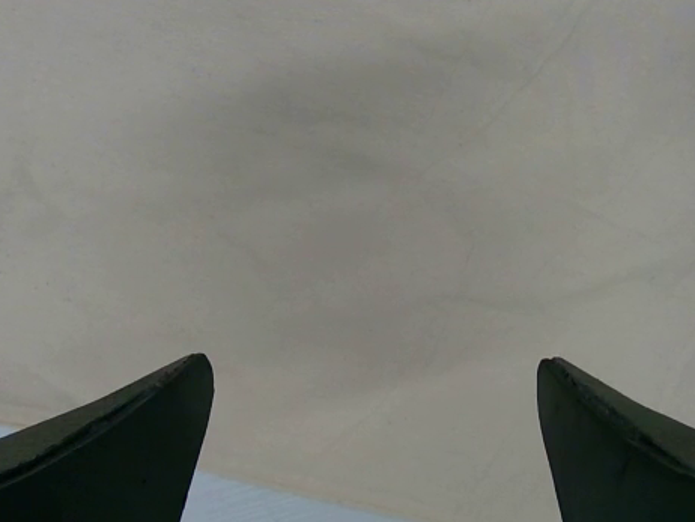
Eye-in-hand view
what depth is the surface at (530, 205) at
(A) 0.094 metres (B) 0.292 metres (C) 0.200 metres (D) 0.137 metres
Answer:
(B) 0.292 metres
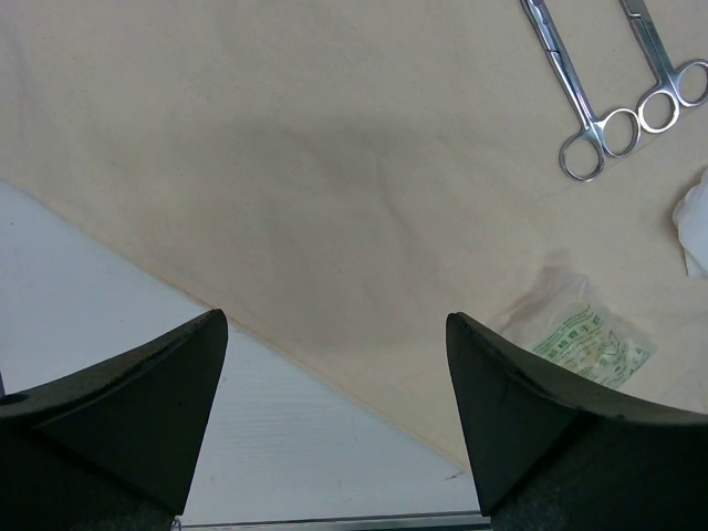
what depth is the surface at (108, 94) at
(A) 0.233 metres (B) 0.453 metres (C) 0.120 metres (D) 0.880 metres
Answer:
(A) 0.233 metres
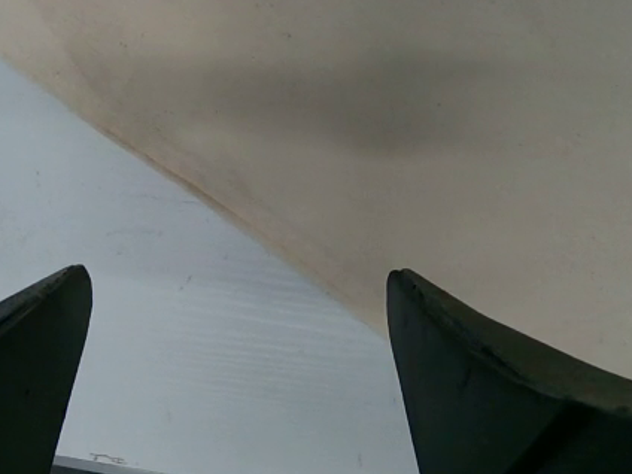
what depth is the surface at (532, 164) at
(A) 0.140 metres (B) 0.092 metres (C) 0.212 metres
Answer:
(C) 0.212 metres
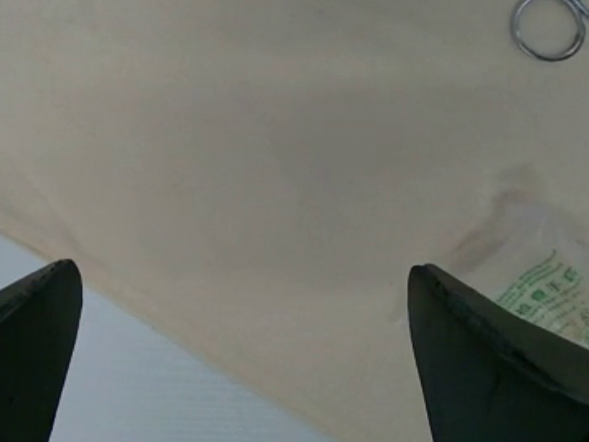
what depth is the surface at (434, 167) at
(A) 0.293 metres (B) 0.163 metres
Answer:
(A) 0.293 metres
